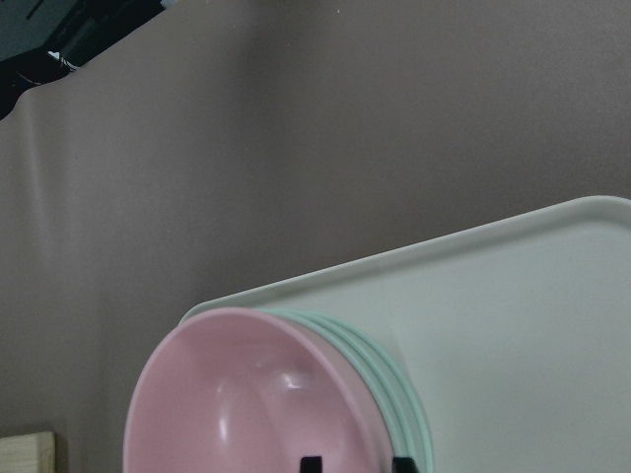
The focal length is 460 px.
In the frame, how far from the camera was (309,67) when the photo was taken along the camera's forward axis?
1.090ft

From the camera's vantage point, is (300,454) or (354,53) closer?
(300,454)

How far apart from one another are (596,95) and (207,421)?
0.27m

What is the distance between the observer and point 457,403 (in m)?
0.25

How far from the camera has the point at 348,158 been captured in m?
0.30

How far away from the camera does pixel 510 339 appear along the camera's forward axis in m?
0.24

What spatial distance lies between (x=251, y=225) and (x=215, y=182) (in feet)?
0.17

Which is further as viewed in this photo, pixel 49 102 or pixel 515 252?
pixel 49 102

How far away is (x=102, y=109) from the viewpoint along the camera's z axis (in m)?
0.44

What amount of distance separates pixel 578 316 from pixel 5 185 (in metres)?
0.54

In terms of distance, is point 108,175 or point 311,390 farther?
point 108,175

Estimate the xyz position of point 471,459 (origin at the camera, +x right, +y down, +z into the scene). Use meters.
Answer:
(0.081, 0.118, 0.238)

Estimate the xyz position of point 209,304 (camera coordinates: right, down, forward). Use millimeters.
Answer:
(-77, 50, 329)

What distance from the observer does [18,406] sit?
416mm

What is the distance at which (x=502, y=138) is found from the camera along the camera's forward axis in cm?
26.1

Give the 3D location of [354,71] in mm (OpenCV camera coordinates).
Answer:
(26, -113, 314)

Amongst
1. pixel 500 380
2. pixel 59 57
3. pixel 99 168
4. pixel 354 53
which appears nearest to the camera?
pixel 500 380

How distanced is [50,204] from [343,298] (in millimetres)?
328

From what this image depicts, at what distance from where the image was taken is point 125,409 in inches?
13.99

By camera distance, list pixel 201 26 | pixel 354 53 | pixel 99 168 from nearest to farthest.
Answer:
pixel 354 53 → pixel 201 26 → pixel 99 168

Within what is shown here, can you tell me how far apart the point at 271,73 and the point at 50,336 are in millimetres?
306

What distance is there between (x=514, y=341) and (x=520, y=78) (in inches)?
5.86

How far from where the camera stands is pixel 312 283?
0.29m
